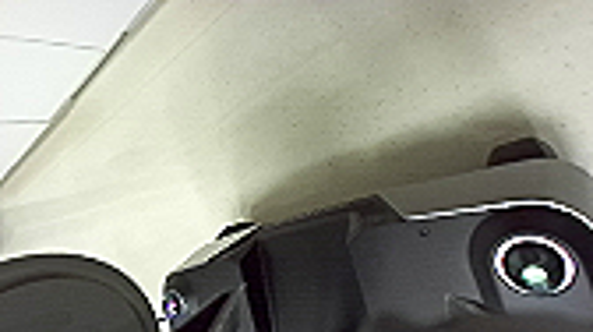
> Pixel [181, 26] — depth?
0.838m
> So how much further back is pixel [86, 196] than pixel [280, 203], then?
0.491m
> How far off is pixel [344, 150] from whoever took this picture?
0.654m
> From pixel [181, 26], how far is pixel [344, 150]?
0.552m
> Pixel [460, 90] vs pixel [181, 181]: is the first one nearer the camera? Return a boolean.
true
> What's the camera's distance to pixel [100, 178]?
1.170m
